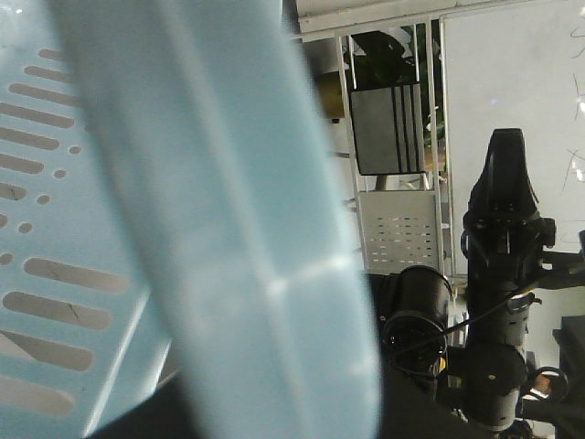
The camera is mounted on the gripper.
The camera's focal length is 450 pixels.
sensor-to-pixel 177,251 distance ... 85 millimeters
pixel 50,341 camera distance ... 185 millimeters
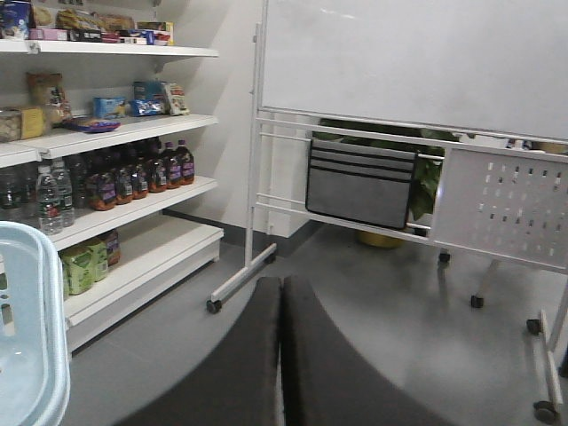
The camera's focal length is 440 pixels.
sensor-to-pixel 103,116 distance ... 1817 millimeters
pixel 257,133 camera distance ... 1785 millimeters
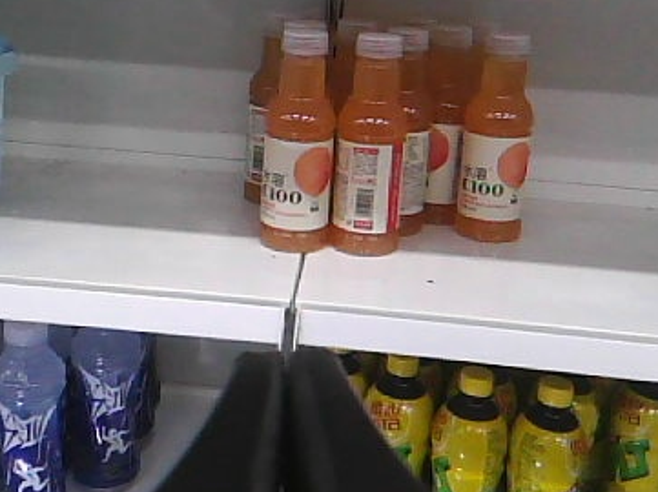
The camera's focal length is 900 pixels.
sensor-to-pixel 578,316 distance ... 734 millimeters
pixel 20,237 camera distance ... 805 millimeters
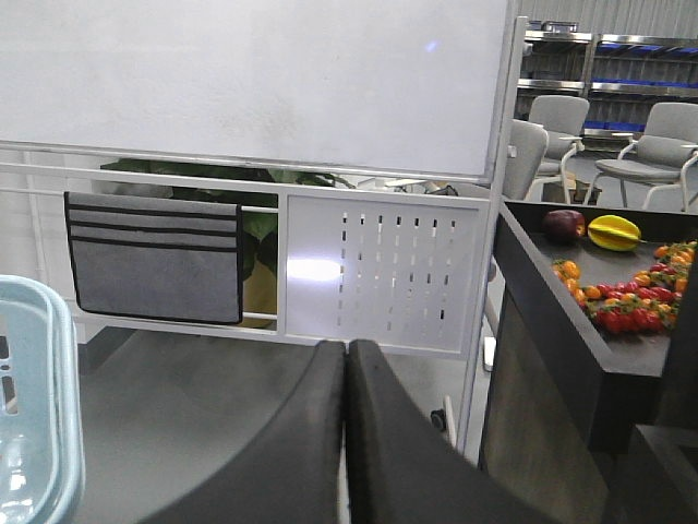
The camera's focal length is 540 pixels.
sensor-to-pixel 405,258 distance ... 1154 millimeters
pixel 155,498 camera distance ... 1326 millimeters
